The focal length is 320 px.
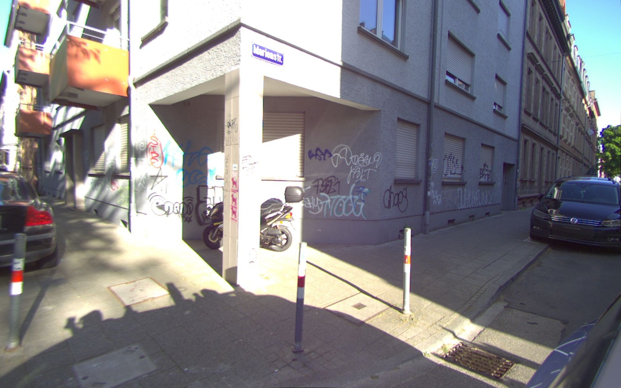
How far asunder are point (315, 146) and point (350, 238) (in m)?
2.03

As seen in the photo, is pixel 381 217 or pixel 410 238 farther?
pixel 410 238

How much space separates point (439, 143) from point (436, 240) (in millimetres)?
2823

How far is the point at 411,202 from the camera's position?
785cm

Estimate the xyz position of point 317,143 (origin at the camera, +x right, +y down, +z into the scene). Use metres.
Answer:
(0.22, -0.95, 6.77)

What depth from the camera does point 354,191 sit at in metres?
6.84

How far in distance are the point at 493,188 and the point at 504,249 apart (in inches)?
264

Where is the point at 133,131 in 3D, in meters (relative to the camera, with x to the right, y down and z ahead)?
(-3.82, -1.25, 7.09)

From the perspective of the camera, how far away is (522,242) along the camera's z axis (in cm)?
762

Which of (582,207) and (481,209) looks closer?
(582,207)

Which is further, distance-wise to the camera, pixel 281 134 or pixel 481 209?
pixel 481 209

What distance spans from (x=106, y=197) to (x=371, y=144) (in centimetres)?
749

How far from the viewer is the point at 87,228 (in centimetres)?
772

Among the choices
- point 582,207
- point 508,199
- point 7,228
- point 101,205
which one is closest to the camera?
point 7,228

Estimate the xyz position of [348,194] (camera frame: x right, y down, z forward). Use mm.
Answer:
(902, 79, 6846)

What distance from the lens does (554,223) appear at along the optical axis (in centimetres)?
755

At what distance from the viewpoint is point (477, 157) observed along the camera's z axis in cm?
1112

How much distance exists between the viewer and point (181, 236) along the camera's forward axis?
688 cm

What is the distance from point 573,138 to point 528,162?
1928 cm

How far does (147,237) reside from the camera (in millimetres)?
6828

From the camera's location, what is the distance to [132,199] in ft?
23.6

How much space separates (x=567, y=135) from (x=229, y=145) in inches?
1292

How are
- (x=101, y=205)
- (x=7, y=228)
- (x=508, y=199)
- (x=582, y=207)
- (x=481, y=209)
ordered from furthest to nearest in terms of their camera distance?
(x=508, y=199) → (x=481, y=209) → (x=101, y=205) → (x=582, y=207) → (x=7, y=228)
